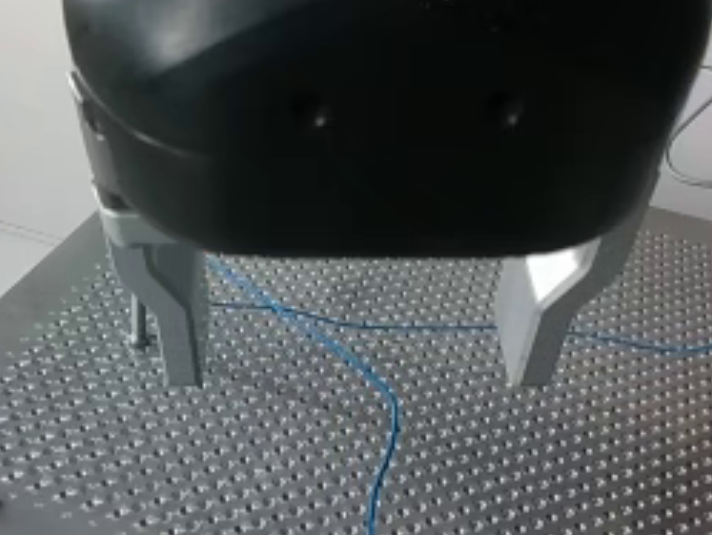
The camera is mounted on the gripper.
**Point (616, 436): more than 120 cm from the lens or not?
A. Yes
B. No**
B. No

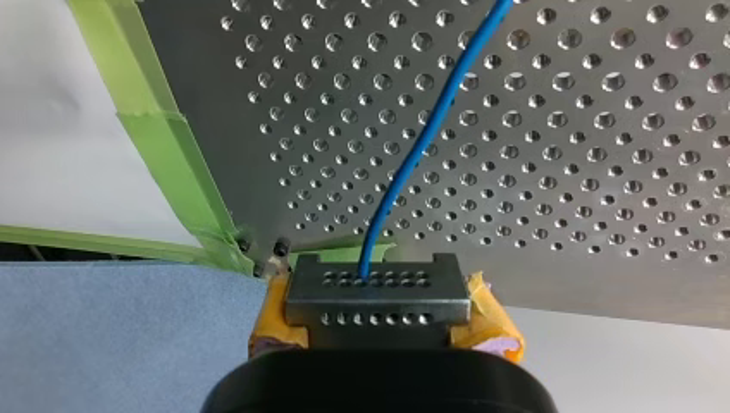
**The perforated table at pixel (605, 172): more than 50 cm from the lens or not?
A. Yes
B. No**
B. No

